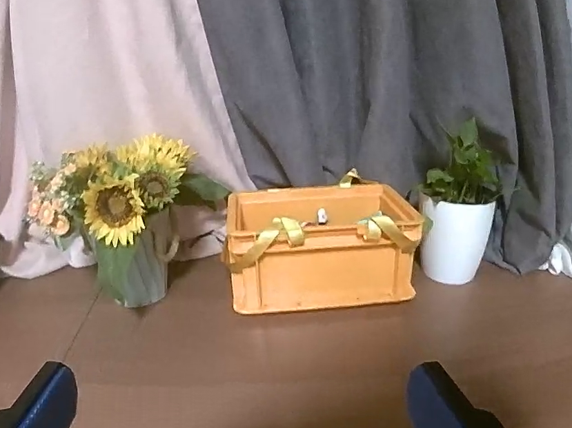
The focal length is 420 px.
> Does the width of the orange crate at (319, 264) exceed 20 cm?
yes
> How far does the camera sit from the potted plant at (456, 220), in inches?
23.8 in
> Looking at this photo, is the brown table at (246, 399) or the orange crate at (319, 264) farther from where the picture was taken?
the orange crate
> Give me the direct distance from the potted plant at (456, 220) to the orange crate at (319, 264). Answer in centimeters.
23.6 cm
